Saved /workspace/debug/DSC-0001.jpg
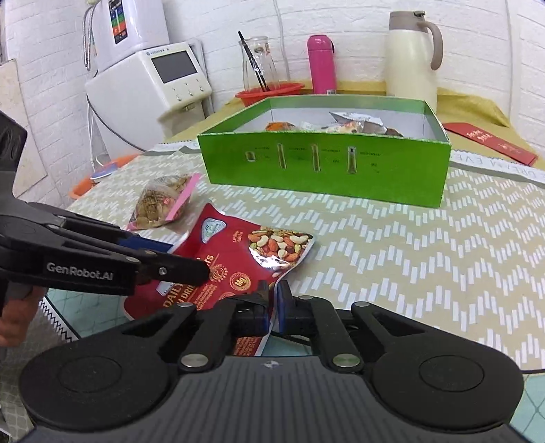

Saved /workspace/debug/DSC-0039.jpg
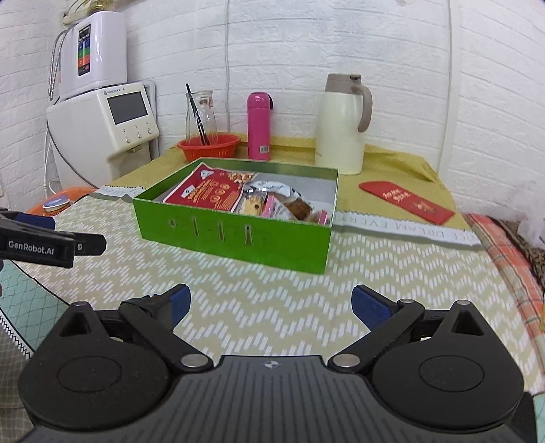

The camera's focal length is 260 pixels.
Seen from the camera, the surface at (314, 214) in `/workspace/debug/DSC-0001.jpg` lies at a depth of 9.6 inches.
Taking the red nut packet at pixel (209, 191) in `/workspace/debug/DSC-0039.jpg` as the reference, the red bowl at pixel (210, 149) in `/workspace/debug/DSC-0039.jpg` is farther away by 10.3 inches.
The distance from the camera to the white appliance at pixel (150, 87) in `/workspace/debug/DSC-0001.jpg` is 24.0 inches.
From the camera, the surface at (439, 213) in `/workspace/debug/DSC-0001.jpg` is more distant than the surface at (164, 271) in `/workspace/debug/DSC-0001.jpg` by 3.3 inches.
